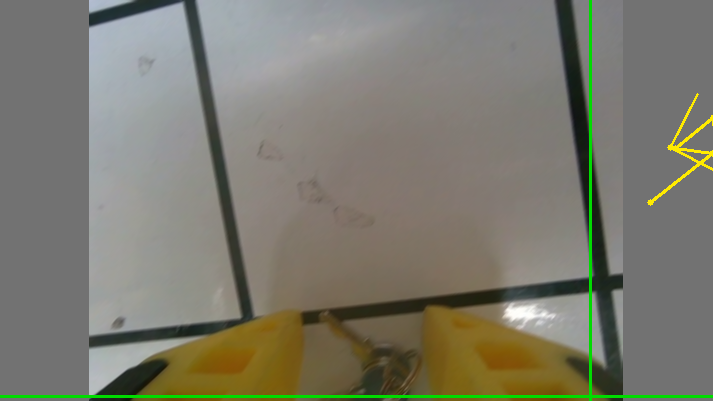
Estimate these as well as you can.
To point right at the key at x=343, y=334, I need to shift 6 mm left and 5 mm down.
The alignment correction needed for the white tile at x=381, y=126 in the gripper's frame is 5 mm right and 51 mm up.
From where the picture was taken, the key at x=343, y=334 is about 97 mm away.
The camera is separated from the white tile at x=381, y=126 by 91 mm.
